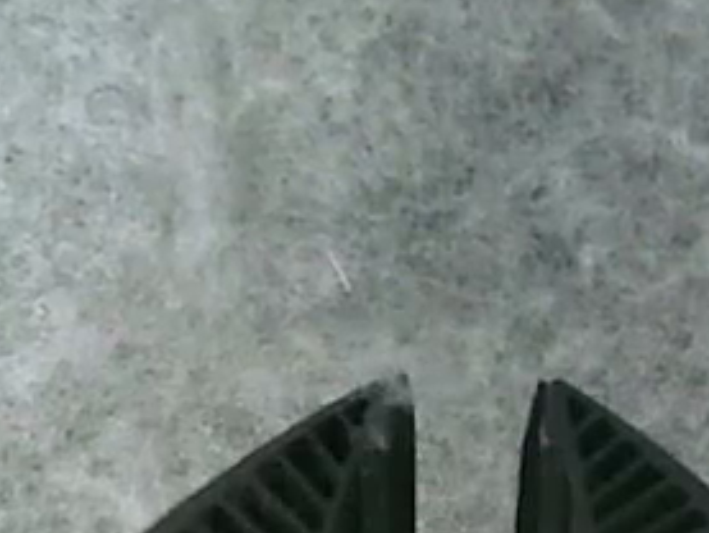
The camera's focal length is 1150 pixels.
Q1. distance camera point (206, 239)
A1. It's roughly 14.9 cm from the lens.

Q2. Give me the range from the camera to point (293, 129).
A2. It's roughly 14.5 cm from the lens.

Q3. What's the range from the camera to point (39, 275)?
A3. Point (39, 275) sits about 15.5 cm away.

Q4. Guess how far point (646, 416) is from the lens.
A4. The camera is 14.0 cm from point (646, 416).

Q5. How far away does point (321, 70) sit from the point where this was shot?
A5. I'd estimate 14.4 cm.

Q6. Depth of point (336, 380) from the viewer?
A6. It's 14.7 cm away.

Q7. what is distance of point (336, 37) to the camera
A7. Approximately 14.3 cm.

